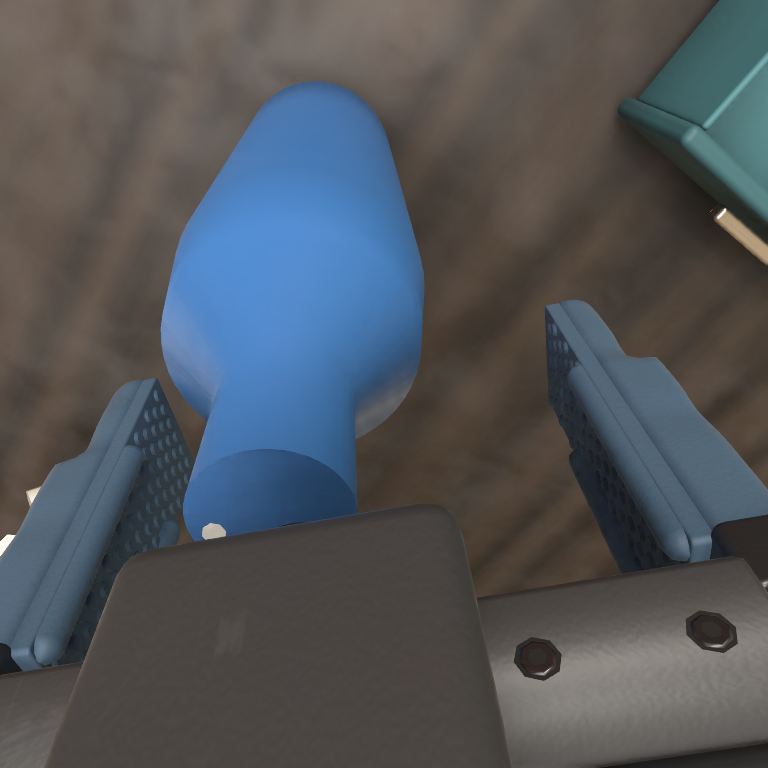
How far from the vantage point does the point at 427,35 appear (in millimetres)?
255

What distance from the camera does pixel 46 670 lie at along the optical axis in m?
0.074

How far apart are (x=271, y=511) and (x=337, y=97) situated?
19.1cm

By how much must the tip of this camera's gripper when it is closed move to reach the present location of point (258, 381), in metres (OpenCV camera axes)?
(-0.014, -0.001, -0.056)

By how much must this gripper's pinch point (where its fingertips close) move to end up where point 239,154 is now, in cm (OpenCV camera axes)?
(-3.4, -6.5, 1.5)

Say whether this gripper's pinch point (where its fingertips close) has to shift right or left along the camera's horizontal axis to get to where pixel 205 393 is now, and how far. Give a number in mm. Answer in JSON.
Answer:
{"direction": "left", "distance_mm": 29}

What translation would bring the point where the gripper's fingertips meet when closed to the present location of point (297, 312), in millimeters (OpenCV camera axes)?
(-10, -14, -43)

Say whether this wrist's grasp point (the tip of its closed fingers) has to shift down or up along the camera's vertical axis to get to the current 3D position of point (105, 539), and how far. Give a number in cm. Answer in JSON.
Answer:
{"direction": "down", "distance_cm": 2.7}

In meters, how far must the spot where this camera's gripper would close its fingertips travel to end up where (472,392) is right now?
0.202

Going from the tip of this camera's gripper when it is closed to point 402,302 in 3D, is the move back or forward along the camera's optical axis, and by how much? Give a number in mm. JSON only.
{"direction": "back", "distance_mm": 29}

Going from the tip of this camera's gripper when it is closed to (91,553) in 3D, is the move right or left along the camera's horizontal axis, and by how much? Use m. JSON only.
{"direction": "left", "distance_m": 0.044}

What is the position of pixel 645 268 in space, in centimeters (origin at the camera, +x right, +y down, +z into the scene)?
(13.2, -5.8, 31.6)

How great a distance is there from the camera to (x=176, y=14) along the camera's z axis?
0.246 m

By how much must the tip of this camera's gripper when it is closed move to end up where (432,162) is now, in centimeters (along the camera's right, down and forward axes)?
(2.8, -10.1, 12.4)

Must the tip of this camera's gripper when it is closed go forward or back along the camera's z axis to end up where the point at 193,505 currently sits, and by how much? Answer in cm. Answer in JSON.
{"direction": "back", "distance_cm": 6.6}

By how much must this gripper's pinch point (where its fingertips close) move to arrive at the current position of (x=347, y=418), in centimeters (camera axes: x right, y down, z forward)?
(0.0, 0.5, -5.2)

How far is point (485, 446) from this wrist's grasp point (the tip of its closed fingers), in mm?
229

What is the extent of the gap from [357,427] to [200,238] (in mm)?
51

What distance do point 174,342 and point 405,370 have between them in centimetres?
4.8

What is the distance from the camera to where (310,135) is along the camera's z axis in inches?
6.78
